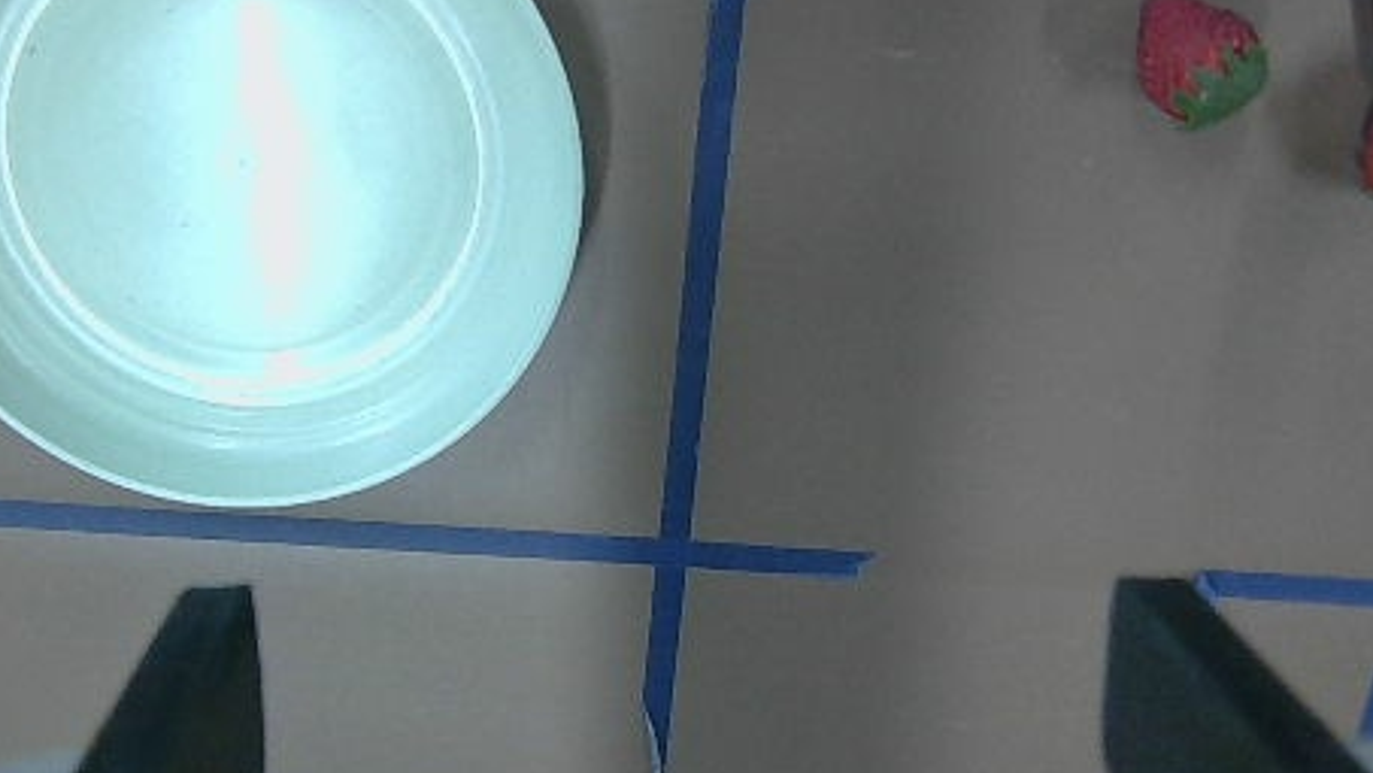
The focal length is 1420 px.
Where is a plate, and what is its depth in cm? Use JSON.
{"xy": [222, 140], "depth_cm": 40.5}
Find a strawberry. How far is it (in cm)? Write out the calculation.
Pixel: (1198, 50)
Endpoints: (1144, 5), (1242, 104)
Size in the image = √((1242 − 1144)² + (104 − 5)²) = 139 px
Actual size ≈ 3.8 cm
Distance = focal length × actual size ÷ size in the image = 1420 × 3.8 ÷ 139 = 38.8 cm
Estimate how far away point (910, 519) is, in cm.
44.8
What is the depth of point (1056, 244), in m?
0.418
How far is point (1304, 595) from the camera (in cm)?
45.5
